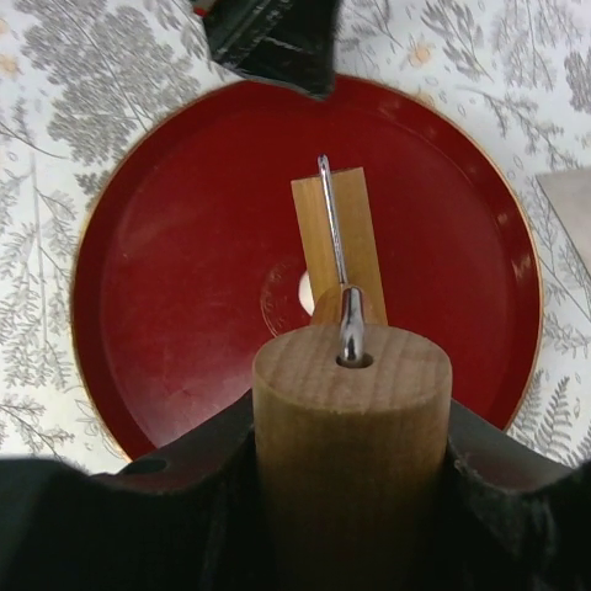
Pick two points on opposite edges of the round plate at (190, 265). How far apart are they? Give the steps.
True span: about 29.8 cm
Edges: (75, 278), (531, 241)
Span in pixels = sqrt((531 - 75)^2 + (278 - 241)^2) = 457 px
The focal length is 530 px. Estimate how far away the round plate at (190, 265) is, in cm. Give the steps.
Depth = focal length * true span / span in pixels = 530 * 29.8 / 457 = 34.6 cm
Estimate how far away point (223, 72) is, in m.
0.375
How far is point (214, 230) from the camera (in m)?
0.361
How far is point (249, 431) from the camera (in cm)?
9.2
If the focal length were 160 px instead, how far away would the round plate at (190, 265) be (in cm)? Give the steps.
Depth = focal length * true span / span in pixels = 160 * 29.8 / 457 = 10.4 cm
